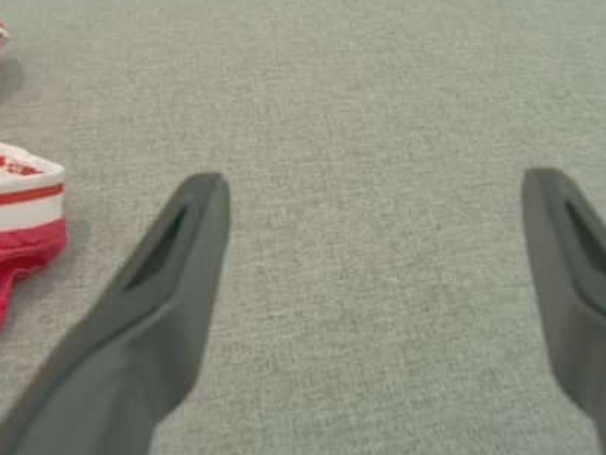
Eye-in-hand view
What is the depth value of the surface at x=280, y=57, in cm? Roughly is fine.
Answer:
About 36 centimeters.
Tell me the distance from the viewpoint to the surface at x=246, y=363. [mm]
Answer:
About 226 millimeters.
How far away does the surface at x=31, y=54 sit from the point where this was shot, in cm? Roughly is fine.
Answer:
About 36 centimeters.
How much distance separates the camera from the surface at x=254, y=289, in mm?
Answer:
About 245 millimeters.
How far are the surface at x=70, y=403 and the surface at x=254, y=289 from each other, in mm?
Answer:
About 172 millimeters.
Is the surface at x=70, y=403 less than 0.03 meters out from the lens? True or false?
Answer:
False.
